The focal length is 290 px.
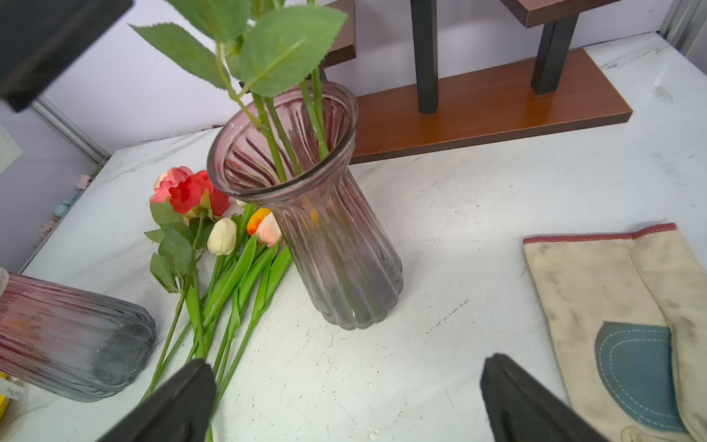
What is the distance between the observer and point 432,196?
1.252 ft

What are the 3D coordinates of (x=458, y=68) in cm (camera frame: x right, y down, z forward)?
(17.9, -24.6, 48.8)

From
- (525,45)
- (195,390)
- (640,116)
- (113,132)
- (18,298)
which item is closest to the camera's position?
(195,390)

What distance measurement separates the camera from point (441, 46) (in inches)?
18.26

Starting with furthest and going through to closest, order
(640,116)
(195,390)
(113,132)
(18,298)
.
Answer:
(113,132), (640,116), (18,298), (195,390)

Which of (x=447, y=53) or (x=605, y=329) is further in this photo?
(x=447, y=53)

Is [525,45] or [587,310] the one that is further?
[525,45]

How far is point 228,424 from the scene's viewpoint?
0.961 ft

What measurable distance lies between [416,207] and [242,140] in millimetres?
247

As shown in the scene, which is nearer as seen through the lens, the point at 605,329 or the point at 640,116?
the point at 605,329

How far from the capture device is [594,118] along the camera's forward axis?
1.205ft

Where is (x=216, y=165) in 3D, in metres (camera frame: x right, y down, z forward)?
(-0.083, -0.032, 0.171)

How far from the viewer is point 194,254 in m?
0.390

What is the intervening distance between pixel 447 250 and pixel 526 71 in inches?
12.42

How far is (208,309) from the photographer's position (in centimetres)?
35.1

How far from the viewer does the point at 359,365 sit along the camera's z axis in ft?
0.959

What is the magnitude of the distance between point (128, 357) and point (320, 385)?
22.4 centimetres

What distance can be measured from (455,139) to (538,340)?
0.829 ft

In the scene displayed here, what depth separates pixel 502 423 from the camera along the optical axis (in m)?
0.087

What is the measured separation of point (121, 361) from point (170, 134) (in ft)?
1.727

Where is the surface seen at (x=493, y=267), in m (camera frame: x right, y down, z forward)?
(0.148, 0.045, 0.312)

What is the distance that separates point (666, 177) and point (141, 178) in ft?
2.782

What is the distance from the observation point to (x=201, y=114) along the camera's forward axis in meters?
0.618
